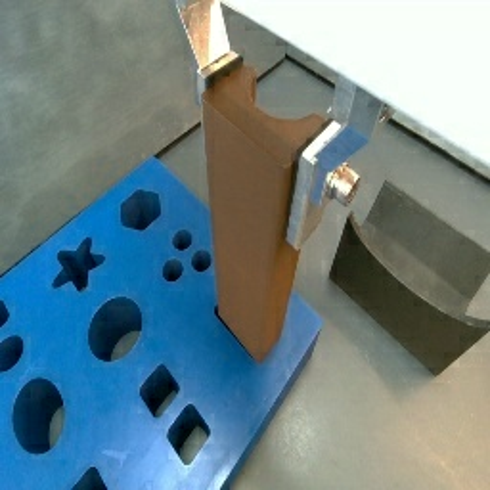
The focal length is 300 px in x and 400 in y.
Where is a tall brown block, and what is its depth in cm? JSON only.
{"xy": [253, 155], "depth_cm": 11.9}
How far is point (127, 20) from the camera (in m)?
0.371
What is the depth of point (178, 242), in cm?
28.8
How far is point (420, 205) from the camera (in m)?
0.319
